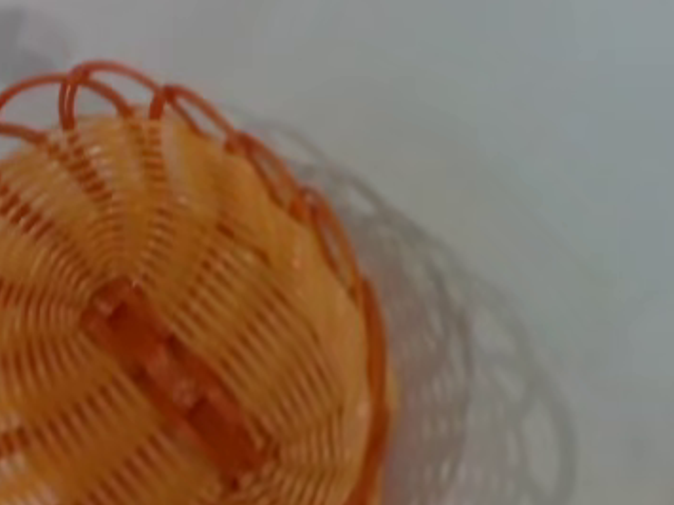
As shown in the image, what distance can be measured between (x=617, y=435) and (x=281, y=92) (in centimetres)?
14.9

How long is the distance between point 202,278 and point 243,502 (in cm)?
6.4

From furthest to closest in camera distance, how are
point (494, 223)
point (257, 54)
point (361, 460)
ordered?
point (257, 54)
point (494, 223)
point (361, 460)

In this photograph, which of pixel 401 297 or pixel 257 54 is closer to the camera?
pixel 401 297

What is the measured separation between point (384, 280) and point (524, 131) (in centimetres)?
5.3

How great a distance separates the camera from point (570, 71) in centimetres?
30.0

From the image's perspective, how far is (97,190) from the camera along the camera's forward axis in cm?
33.5

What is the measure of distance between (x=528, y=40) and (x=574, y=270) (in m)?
0.07

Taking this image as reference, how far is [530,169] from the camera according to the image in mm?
292

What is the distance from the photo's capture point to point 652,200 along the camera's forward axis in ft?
0.90

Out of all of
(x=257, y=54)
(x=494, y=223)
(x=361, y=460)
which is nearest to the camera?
(x=361, y=460)

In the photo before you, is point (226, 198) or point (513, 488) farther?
point (226, 198)

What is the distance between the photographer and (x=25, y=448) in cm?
30.7

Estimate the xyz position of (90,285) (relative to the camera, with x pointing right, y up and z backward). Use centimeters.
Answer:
(-7.1, -1.0, -33.1)

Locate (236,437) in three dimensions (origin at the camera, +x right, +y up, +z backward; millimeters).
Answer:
(-25, -47, -291)

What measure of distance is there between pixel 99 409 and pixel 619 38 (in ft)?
0.56

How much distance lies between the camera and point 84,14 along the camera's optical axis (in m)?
0.40

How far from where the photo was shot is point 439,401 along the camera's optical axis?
275 mm

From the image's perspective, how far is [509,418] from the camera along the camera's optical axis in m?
0.27

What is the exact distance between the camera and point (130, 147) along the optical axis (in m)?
0.32

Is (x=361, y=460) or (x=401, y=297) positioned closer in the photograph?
(x=361, y=460)

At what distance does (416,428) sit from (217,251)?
0.07 metres

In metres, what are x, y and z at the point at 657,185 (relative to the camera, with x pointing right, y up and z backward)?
(0.077, 0.016, -0.275)
